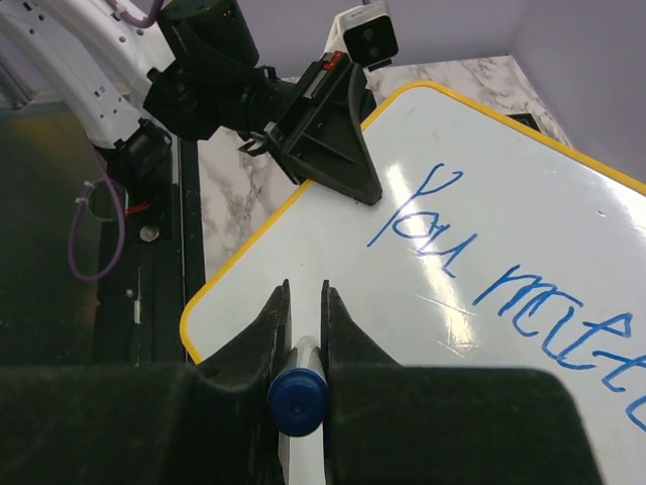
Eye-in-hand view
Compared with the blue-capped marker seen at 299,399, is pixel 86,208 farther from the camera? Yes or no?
yes
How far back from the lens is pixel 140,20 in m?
0.367 metres
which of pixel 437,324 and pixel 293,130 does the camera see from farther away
pixel 293,130
